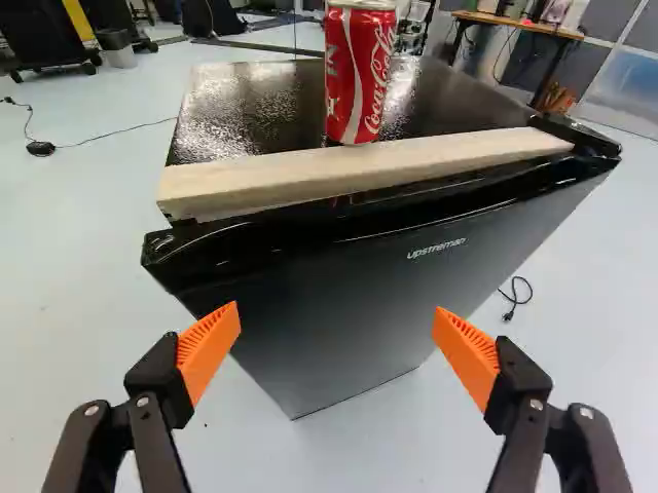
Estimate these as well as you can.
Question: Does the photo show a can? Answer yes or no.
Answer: Yes.

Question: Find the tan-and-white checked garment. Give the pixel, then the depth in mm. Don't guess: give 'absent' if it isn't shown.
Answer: absent

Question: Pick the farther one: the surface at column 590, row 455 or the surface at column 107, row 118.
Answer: The surface at column 107, row 118.

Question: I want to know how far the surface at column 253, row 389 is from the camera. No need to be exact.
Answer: 759 mm.

